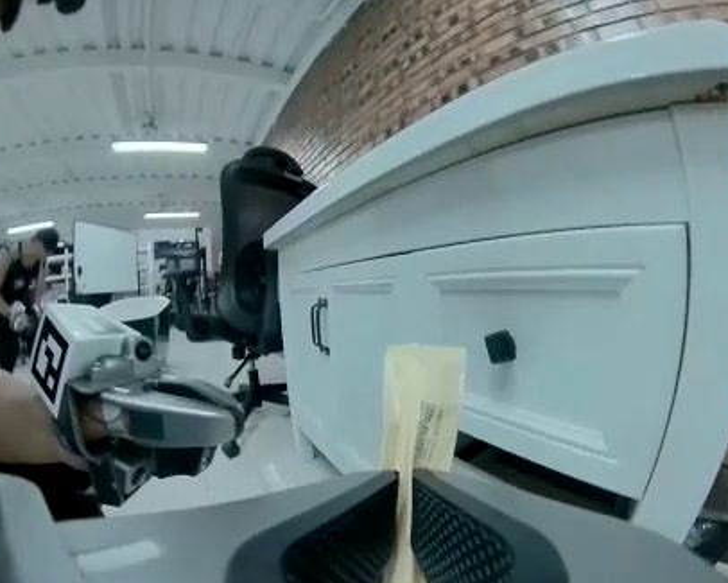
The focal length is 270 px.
When the point at <624, 304> and the point at <563, 131> are compared by camera distance, the farther is the point at <563, 131>.
The point at <578, 219> has a depth from the camera of 177 mm.
The depth of the point at <619, 388> is 141 mm.
A straight line from the point at <619, 388> to the point at <624, 304> would be 65 mm long.
As far as I can tell, the point at <190, 246> is 4334 mm from the camera.
Of the two, the point at <287, 321> and the point at <617, 467>, the one nearest the camera is the point at <617, 467>.
The point at <617, 467> and the point at <190, 246> are 5322 mm apart.
